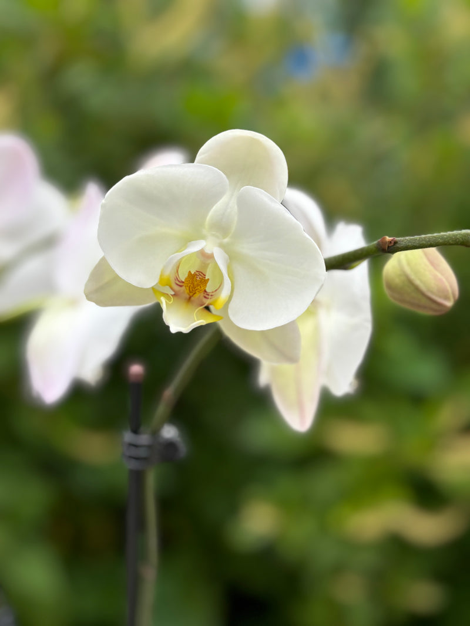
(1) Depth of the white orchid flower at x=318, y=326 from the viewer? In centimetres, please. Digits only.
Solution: 38.9
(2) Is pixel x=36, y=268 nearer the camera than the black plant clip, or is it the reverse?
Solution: black plant clip
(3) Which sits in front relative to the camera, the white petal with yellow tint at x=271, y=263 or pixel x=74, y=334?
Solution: white petal with yellow tint at x=271, y=263
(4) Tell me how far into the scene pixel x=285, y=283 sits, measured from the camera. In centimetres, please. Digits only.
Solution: 34.1
